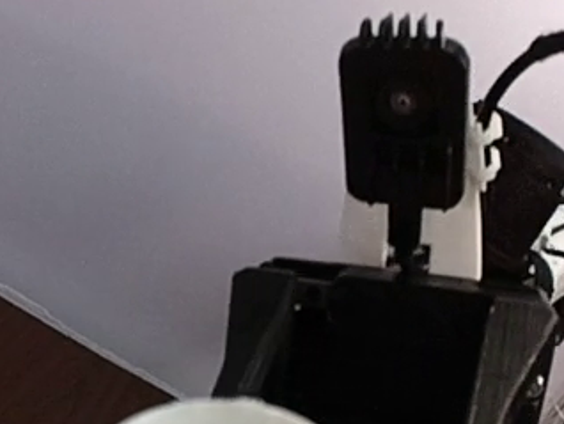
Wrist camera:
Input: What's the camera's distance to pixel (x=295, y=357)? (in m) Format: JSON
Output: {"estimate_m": 0.184}
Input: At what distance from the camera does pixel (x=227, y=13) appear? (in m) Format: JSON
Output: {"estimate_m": 0.654}
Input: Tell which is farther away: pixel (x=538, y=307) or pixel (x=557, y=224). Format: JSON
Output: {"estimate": "pixel (x=557, y=224)"}
